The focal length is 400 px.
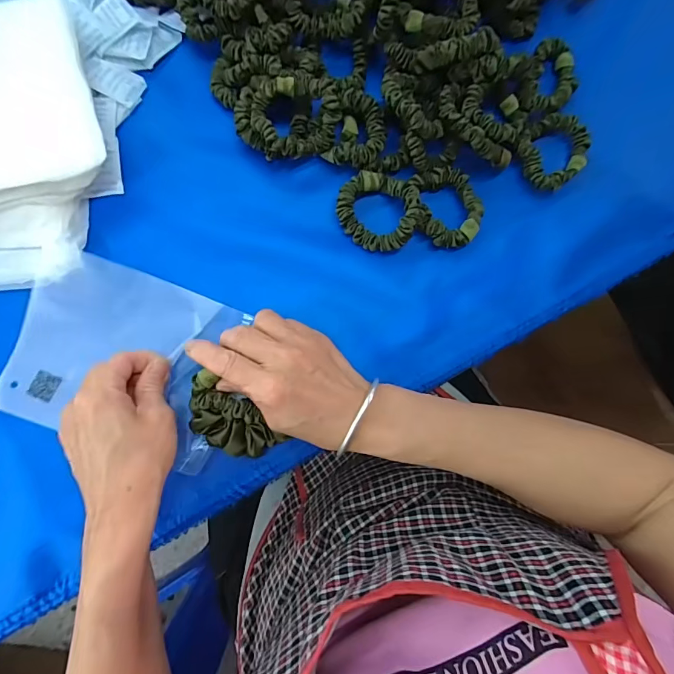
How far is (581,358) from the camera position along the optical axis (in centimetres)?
68.7

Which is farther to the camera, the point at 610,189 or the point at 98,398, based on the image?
the point at 610,189

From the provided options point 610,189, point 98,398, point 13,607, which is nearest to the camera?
point 98,398

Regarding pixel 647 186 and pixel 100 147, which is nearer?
pixel 100 147

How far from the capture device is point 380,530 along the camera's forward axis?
32.0cm

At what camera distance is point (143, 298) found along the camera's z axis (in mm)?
326

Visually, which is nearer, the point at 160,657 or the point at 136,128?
the point at 160,657

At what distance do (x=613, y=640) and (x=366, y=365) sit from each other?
0.215 m

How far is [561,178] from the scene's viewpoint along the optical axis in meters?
0.339

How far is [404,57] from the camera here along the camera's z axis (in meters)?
0.341

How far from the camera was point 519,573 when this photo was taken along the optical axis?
0.751 ft

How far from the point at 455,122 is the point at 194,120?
0.216 metres

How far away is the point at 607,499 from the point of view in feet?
0.885

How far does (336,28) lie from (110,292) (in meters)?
0.286

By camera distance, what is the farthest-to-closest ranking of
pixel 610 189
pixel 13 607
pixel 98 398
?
1. pixel 610 189
2. pixel 13 607
3. pixel 98 398

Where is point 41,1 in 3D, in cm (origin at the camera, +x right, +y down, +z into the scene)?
(-22.1, -25.1, 30.4)

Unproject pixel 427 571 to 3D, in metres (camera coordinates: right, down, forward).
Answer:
(0.050, 0.130, 0.222)

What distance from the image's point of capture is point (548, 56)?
364 millimetres

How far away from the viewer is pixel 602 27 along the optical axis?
15.08 inches

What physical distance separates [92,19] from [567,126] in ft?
1.339

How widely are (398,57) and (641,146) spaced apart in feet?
0.790

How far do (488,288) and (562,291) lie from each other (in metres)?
0.062

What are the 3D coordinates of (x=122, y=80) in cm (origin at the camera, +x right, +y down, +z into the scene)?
(-18.1, -21.5, 34.0)
